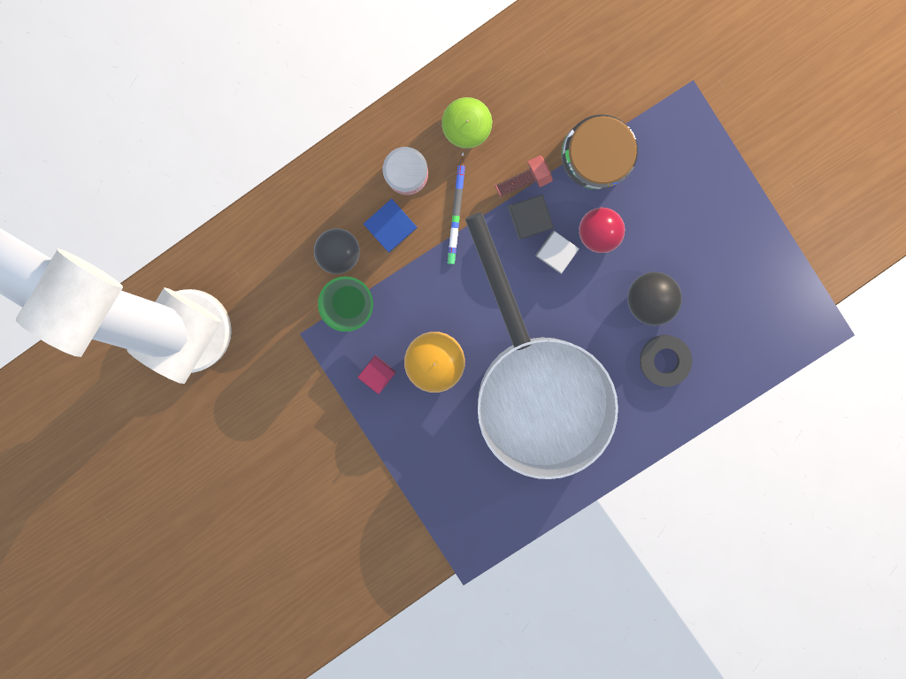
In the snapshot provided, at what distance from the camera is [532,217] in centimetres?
217.1

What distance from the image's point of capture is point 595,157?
2.115 m

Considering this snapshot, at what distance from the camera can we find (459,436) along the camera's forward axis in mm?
2228

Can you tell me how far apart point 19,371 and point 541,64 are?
76.2 centimetres

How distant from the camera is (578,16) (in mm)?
2204

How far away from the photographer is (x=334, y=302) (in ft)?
7.264

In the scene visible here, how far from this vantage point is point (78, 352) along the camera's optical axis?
6.042 feet

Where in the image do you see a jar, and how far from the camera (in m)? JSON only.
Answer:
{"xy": [599, 152], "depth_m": 2.115}

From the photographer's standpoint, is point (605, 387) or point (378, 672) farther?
point (378, 672)

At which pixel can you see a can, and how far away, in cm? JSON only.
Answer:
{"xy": [405, 171], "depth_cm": 207.9}

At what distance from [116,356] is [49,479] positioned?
178mm

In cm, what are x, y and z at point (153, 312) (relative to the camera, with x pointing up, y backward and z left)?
(3.0, -197.4, 33.5)

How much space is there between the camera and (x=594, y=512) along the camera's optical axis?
2892 mm

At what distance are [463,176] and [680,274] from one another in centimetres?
30.0

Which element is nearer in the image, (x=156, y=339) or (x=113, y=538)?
(x=156, y=339)

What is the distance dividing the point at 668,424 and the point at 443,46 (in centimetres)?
89.9

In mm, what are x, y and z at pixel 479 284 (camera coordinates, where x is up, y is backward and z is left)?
(70, -2218, -34)

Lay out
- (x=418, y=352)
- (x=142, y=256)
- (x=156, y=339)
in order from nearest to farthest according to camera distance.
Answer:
(x=156, y=339) → (x=418, y=352) → (x=142, y=256)

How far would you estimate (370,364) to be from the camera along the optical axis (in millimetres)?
2189
